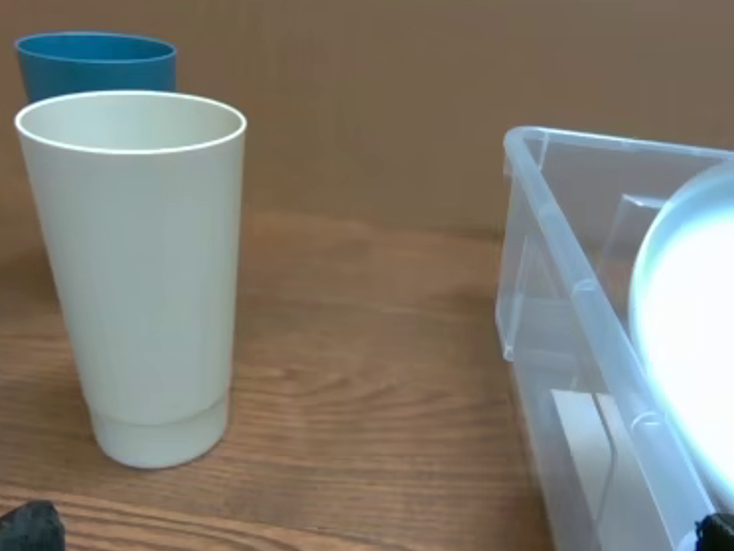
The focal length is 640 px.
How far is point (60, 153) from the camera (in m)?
0.226
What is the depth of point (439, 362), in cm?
43.0
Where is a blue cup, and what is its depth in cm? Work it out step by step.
Location: (129, 70)
Edges: (22, 69), (173, 58)
Apparent size = √((173 − 22)² + (69 − 58)²) = 151 px
Actual size ≈ 8.2 cm
Depth = focal length × actual size / apparent size = 640 × 8.2 / 151 = 34.8 cm
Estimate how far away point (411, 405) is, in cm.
38.7
